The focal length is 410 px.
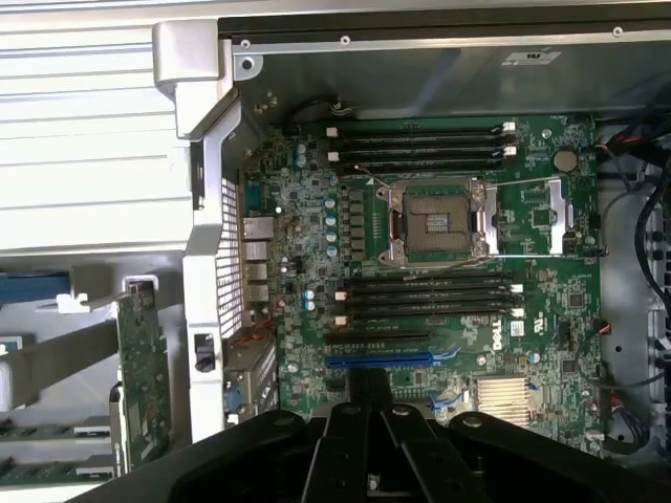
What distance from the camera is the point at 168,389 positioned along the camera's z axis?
0.363m

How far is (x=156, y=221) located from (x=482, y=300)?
30.1cm

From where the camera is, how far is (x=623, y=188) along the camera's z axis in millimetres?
355

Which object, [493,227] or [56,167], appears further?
[56,167]

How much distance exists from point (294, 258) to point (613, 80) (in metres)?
0.268

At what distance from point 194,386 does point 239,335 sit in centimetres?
10.2

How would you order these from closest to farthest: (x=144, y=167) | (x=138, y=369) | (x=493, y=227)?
1. (x=138, y=369)
2. (x=493, y=227)
3. (x=144, y=167)

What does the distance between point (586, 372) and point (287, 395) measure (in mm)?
263

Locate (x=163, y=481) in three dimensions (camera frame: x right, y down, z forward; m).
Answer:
(-0.032, 0.042, 0.076)

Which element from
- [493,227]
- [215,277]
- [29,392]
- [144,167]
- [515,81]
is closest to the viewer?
[215,277]

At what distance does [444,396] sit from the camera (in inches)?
14.17

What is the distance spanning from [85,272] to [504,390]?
37.5 centimetres

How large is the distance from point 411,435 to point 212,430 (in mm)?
146

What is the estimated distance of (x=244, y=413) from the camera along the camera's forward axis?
24.9 centimetres

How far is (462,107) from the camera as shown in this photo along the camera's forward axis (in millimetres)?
334

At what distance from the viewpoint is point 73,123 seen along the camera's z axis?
0.380 meters

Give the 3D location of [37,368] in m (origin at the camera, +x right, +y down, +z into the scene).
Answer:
(-0.190, 0.072, 0.260)

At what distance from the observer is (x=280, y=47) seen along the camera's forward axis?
0.207 m

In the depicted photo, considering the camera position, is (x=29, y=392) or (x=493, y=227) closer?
(x=29, y=392)

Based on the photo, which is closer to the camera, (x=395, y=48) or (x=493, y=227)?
(x=395, y=48)

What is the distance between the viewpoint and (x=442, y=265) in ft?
1.166

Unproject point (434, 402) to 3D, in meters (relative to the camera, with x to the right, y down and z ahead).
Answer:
(0.087, 0.129, 0.360)

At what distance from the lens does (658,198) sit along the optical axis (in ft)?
1.109
